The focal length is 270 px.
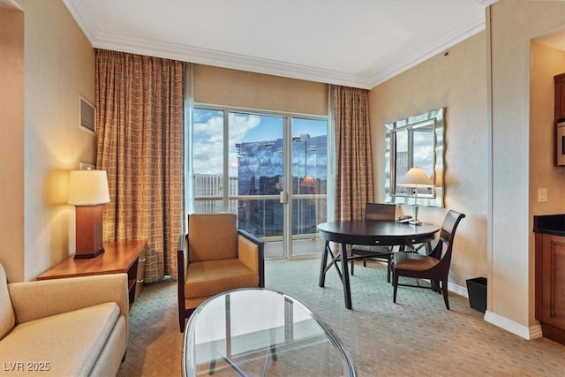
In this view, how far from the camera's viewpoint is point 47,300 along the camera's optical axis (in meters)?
1.65

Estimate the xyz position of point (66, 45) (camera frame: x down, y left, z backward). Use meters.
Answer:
(-1.27, 1.92, -2.44)

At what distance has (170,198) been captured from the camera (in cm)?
346

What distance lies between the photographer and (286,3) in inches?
101

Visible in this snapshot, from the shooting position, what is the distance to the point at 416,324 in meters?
2.40

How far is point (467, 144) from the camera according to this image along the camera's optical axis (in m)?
3.00

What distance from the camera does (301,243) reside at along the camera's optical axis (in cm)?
453

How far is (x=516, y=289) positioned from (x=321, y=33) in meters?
3.11

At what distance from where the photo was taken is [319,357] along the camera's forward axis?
1.83 metres

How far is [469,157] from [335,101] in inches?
83.5

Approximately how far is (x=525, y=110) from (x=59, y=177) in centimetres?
388

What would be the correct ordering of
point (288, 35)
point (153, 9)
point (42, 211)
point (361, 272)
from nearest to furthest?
point (42, 211), point (153, 9), point (288, 35), point (361, 272)

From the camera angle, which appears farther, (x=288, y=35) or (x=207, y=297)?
(x=288, y=35)

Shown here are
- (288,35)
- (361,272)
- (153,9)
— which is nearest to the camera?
(153,9)

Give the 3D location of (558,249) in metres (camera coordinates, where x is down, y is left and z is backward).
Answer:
(0.47, -2.12, -2.10)

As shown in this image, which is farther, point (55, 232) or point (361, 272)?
point (361, 272)

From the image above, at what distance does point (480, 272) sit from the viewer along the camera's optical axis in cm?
288

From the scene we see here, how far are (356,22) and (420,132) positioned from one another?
1.62 m

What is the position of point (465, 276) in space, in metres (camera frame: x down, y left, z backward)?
(0.98, -2.03, -3.03)

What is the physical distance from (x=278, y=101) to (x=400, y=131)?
1.87 metres

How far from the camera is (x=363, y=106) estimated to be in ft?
15.0

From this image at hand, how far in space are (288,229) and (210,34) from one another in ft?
9.53

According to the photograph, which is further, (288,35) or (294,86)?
(294,86)
